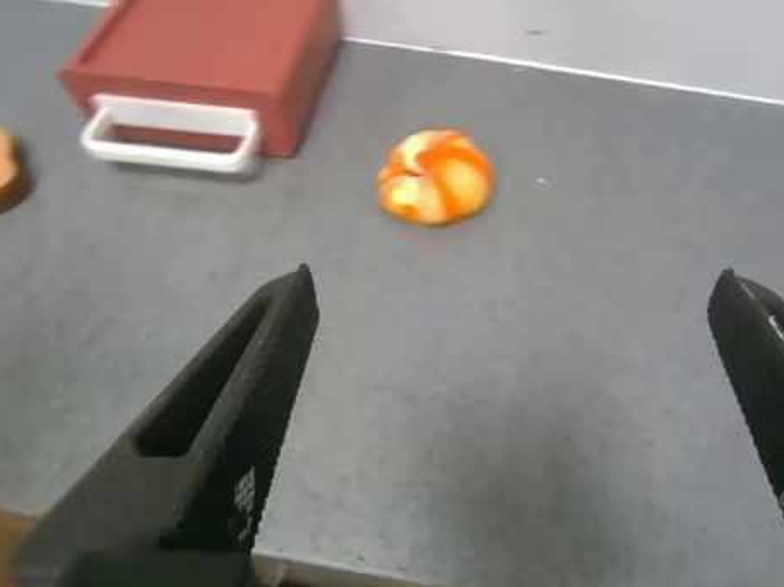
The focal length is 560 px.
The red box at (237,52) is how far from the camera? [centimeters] Roughly 51.8 cm.
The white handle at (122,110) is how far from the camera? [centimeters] Roughly 50.8 cm.
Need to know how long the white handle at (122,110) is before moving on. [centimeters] 15.7 cm.
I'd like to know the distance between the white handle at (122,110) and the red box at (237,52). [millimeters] It comes to 118 mm.
